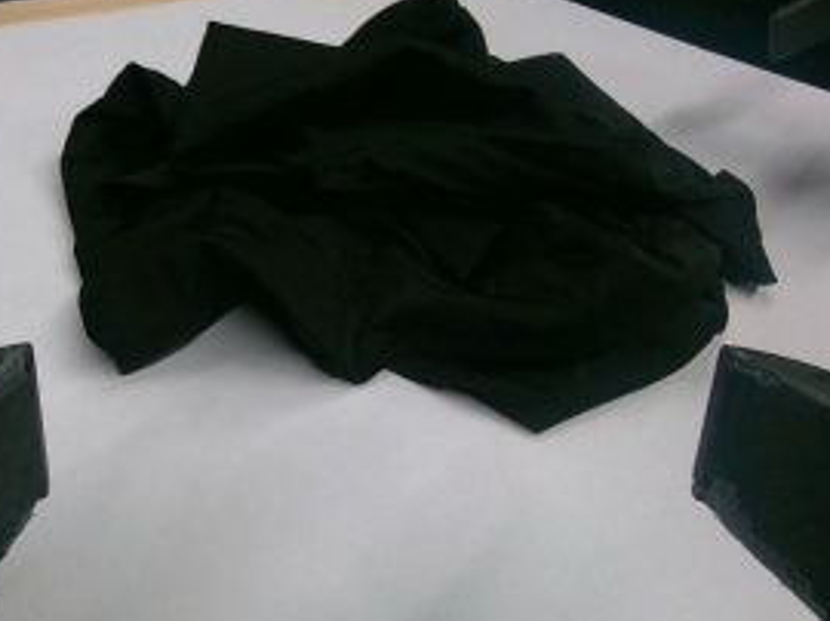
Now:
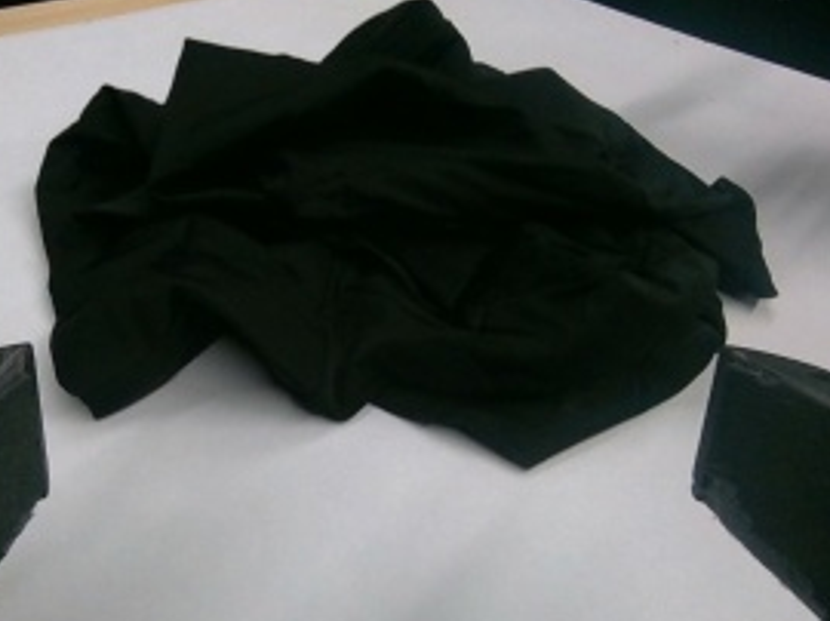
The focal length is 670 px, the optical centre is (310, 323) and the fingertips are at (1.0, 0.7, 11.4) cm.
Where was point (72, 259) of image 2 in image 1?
[96, 226]
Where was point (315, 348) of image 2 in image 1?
[334, 313]
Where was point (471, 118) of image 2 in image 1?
[487, 98]
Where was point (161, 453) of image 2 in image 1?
[184, 410]
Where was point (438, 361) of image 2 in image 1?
[453, 327]
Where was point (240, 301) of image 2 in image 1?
[266, 260]
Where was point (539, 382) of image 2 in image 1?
[550, 350]
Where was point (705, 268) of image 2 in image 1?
[708, 251]
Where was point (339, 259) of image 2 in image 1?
[356, 234]
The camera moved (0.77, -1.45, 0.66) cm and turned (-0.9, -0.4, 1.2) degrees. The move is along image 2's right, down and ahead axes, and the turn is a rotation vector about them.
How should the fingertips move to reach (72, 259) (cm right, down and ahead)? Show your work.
Match in image 1: (96, 226)
Lens distortion: small
Corrected for the turn = (96, 226) rotated by (0.9, 0.4, -1.2) degrees = (99, 220)
Shift in y = 220 - 259 = -39 px
Pixels from centre = 220 - 323 = -103 px
Depth = (focal length × move down - pixels from centre × move ahead) / shift = (670 × (-1.45) - (-103) × 0.66) / (-39) = (-971.5 - (-67.98)) / (-39) = -903.52 / (-39) = 23.2 cm
Right of the camera = (x - centre x) × depth / focal length = (72 - 310) × 23.2 / 670 = -8.2 cm
Down from the camera = (y - centre y) × depth / focal length = (259 - 323) × 23.2 / 670 = -2.2 cm
From the fingertips = (right, down, depth) - fingertips = (-8.2, -2.2, 23.2) - (1.0, 0.7, 11.4) = (-9.2, -2.9, 11.8) cm
Would the fingertips close on that exact spot? no
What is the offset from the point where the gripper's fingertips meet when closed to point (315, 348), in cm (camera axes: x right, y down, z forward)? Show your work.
Match in image 1: (334, 313)
Lens distortion: small
Corrected for the turn = (334, 313) rotated by (0.9, 0.4, -1.2) degrees = (338, 302)
Shift in y = 302 - 348 = -46 px
Pixels from centre = 302 - 323 = -21 px
Depth = (focal length × move down - pixels from centre × move ahead) / shift = (670 × (-1.45) - (-21) × 0.66) / (-46) = (-971.5 - (-13.86)) / (-46) = -957.64 / (-46) = 20.8 cm
Right of the camera = (x - centre x) × depth / focal length = (315 - 310) × 20.8 / 670 = 0.2 cm
Down from the camera = (y - centre y) × depth / focal length = (348 - 323) × 20.8 / 670 = 0.8 cm
From the fingertips = (right, down, depth) - fingertips = (0.2, 0.8, 20.8) - (1.0, 0.7, 11.4) = (-0.8, 0.1, 9.4) cm
Would the fingertips close on that exact spot? no
